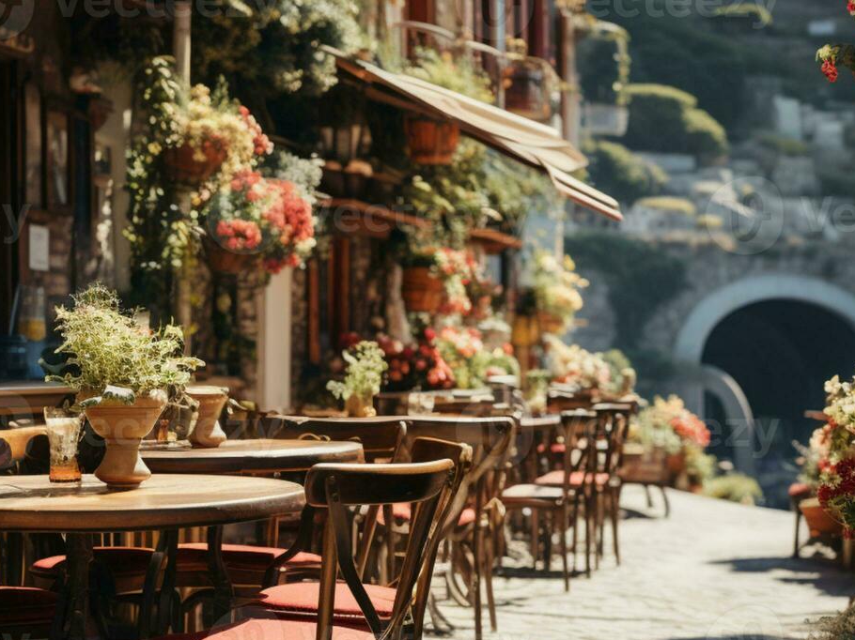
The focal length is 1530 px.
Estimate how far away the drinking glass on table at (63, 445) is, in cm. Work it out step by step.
Opposite edges: (59, 408), (59, 483)
True size ≈ 21.0 cm
Size in pixels = 483 - 408 = 75 px
Depth = focal length * true size / size in pixels = 1530 * 21.0 / 75 = 428.4 cm
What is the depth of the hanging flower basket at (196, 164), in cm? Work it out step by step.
Opposite edges: (166, 156), (227, 156)
True size ≈ 34.2 cm
Size in pixels = 227 - 166 = 61 px
Depth = focal length * true size / size in pixels = 1530 * 34.2 / 61 = 857.8 cm
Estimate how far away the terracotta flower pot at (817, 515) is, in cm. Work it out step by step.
Opposite edges: (800, 502), (841, 536)
True size ≈ 38.9 cm
Size in pixels = sqrt((841 - 800)^2 + (536 - 502)^2) = 53 px
Depth = focal length * true size / size in pixels = 1530 * 38.9 / 53 = 1123.0 cm
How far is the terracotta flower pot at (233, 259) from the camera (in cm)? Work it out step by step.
Opposite edges: (203, 249), (253, 267)
True size ≈ 30.9 cm
Size in pixels = sqrt((253 - 203)^2 + (267 - 249)^2) = 53 px
Depth = focal length * true size / size in pixels = 1530 * 30.9 / 53 = 892.0 cm
